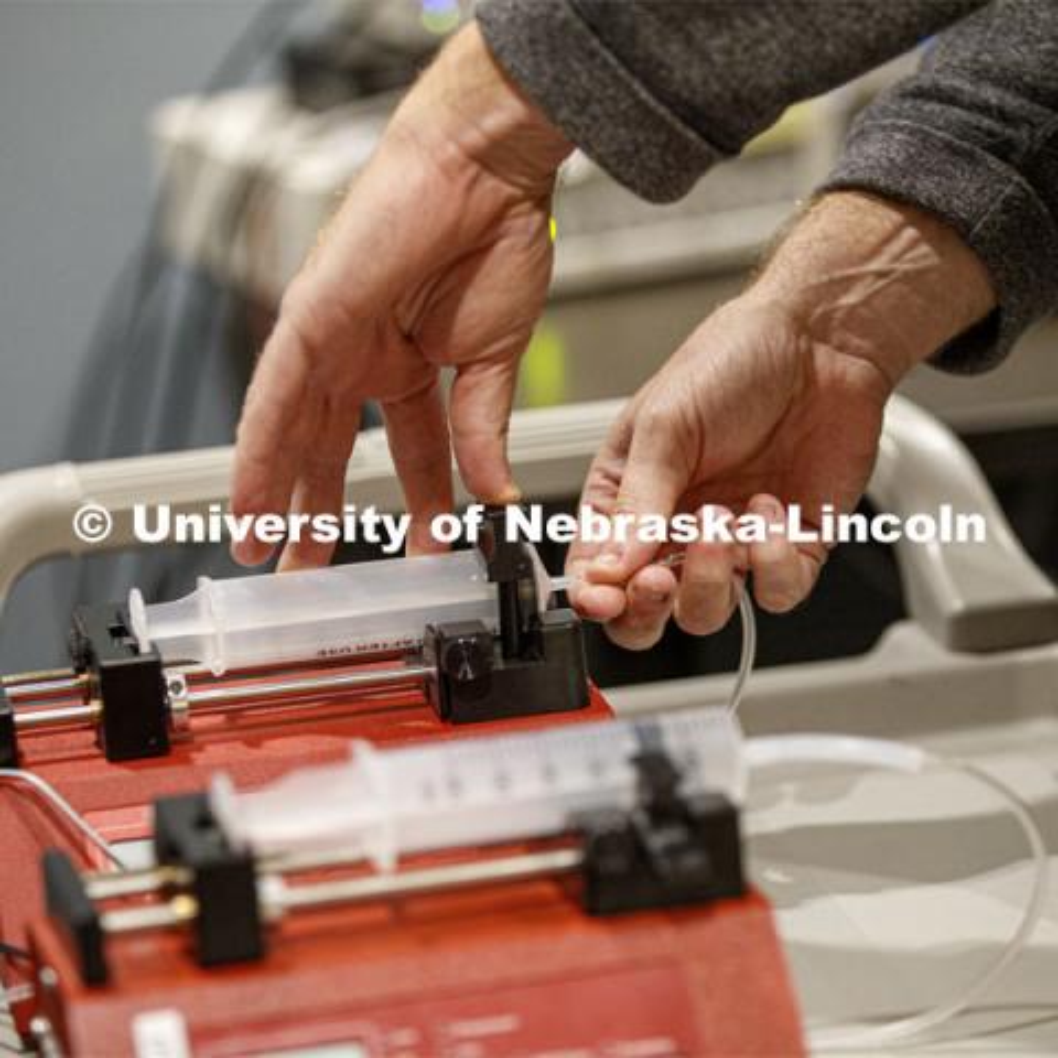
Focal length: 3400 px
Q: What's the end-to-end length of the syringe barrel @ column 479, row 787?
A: I'd put the syringe barrel @ column 479, row 787 at 145 mm.
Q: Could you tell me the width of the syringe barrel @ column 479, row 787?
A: That'd be about 29 mm.
